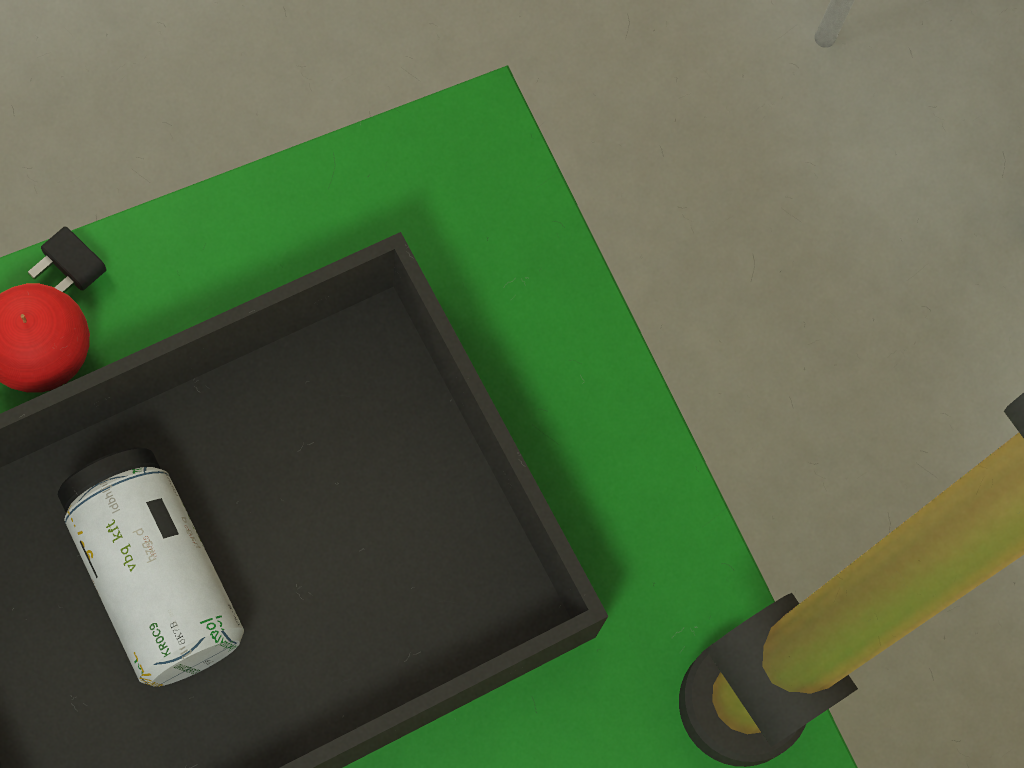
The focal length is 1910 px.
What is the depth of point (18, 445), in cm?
129.6
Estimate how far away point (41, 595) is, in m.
1.29
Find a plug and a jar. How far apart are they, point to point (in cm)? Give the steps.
Plug: pixel (69, 261), depth ~ 135.3 cm
Jar: pixel (149, 567), depth ~ 122.8 cm
Gap in the image plane ~ 22.0 cm
Depth gap = 135.3 - 122.8 = 12.5 cm
Total distance = sqrt(gap in the image plane**2 + depth gap**2) = sqrt(22.0**2 + 12.5**2) = 25.3 cm
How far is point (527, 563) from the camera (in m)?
1.32
